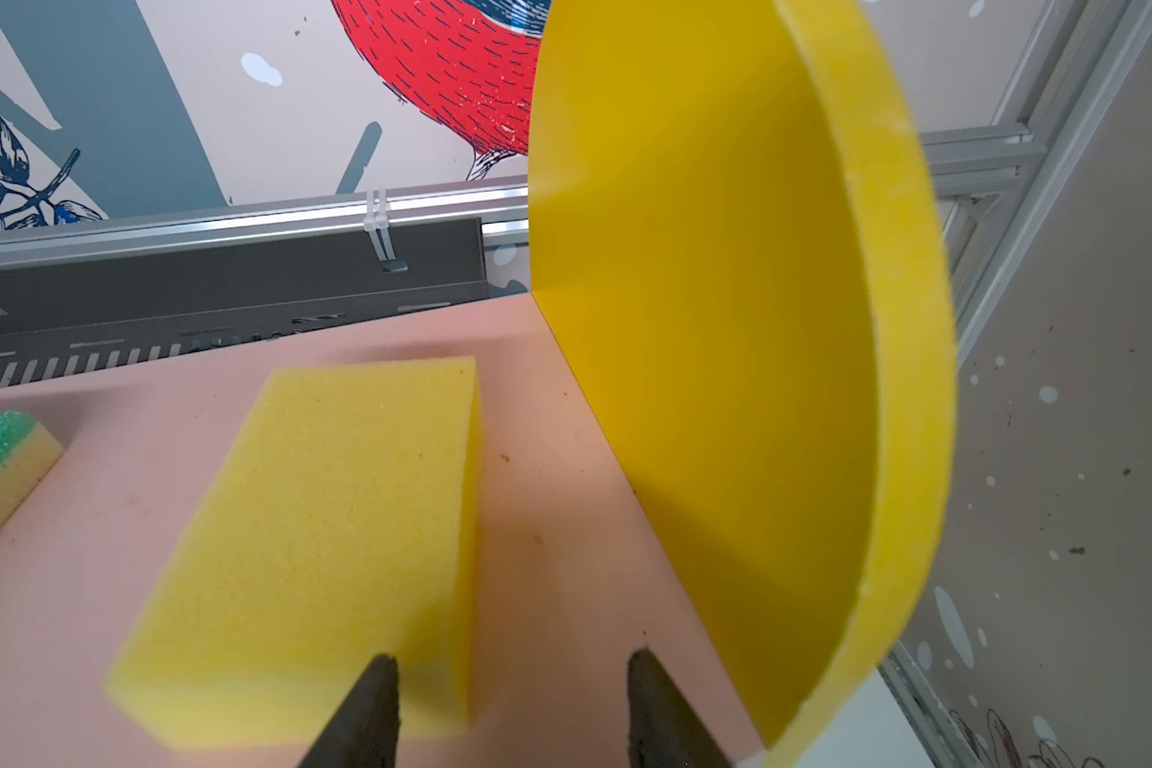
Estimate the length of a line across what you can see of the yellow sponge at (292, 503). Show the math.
True span ≈ 9.8 cm
Edge pixels: (292, 370), (292, 740)
Span in pixels = 740 - 370 = 370 px
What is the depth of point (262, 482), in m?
0.134
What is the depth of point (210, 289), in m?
0.343
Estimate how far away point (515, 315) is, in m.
0.245
